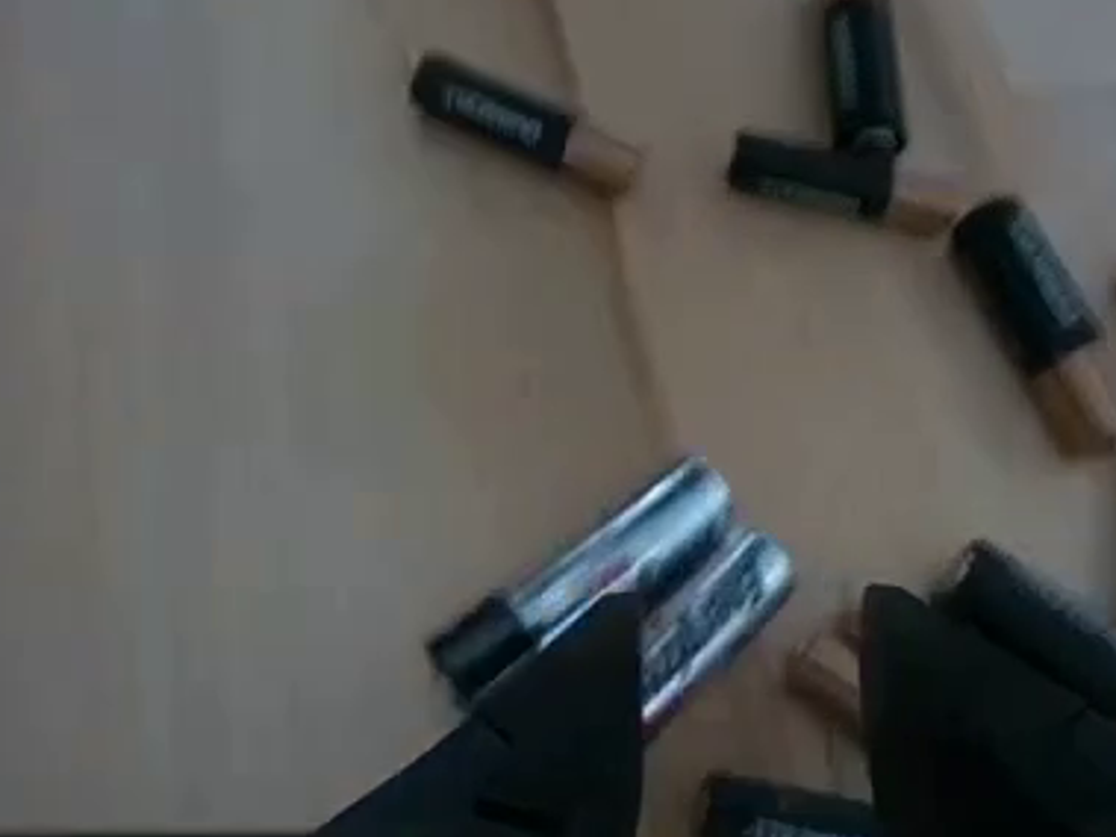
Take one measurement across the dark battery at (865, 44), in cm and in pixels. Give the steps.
Physical size ~ 1.4 cm
Opposite edges: (827, 48), (897, 41)
Size in pixels = sqrt((897 - 827)**2 + (48 - 41)**2) = 70 px
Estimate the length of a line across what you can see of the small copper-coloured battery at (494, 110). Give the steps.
Physical size ~ 4.3 cm
Opposite edges: (413, 74), (634, 173)
Size in pixels = sqrt((634 - 413)**2 + (173 - 74)**2) = 242 px
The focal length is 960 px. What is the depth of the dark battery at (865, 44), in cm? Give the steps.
Depth = focal length * physical size / size in pixels = 960 * 1.4 / 70 = 19.2 cm
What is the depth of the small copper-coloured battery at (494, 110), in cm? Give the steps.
Depth = focal length * physical size / size in pixels = 960 * 4.3 / 242 = 17.1 cm
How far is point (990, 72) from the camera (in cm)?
20.2
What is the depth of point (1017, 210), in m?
0.173
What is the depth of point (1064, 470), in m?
0.168
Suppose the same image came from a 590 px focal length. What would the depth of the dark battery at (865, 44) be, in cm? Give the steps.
Depth = focal length * physical size / size in pixels = 590 * 1.4 / 70 = 11.8 cm
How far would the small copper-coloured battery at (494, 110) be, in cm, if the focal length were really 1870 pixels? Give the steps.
Depth = focal length * physical size / size in pixels = 1870 * 4.3 / 242 = 33.2 cm
